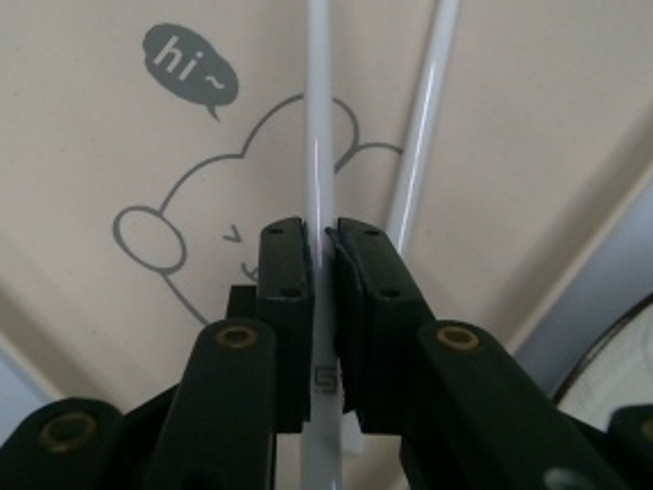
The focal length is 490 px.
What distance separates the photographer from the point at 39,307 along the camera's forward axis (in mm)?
122

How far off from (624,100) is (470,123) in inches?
1.85

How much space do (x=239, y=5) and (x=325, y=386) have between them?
0.111 metres

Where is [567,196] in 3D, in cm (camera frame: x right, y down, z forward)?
(6.7, -1.4, 14.5)

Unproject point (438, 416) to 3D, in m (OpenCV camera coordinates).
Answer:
(0.014, 0.022, 0.066)

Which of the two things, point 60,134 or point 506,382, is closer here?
point 506,382

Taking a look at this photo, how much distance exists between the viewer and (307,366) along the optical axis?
7.9 centimetres

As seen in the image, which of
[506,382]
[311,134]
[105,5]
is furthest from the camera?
[105,5]

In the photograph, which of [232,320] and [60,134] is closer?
[232,320]

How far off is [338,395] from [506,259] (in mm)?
70

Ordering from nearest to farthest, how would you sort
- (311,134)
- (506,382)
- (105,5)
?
(506,382)
(311,134)
(105,5)

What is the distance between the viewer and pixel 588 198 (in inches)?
5.71

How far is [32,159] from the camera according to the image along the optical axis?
0.128 m

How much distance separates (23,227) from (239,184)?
0.194 feet

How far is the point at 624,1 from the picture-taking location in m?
0.157

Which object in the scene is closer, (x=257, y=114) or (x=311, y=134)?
(x=311, y=134)

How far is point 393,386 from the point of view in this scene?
0.079 metres

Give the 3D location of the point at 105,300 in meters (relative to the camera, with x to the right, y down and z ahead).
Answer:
(-0.058, 0.015, 0.124)

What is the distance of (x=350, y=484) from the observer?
0.120m

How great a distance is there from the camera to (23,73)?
0.131 metres

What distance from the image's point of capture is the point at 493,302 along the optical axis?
0.449 feet

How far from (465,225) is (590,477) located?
0.093m

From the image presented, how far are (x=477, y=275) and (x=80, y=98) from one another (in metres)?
0.120
